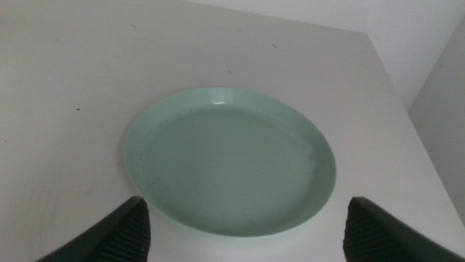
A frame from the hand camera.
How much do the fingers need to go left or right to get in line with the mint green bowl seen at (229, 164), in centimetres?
1.1 centimetres to the left

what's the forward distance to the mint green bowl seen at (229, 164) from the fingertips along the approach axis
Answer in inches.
7.1 inches

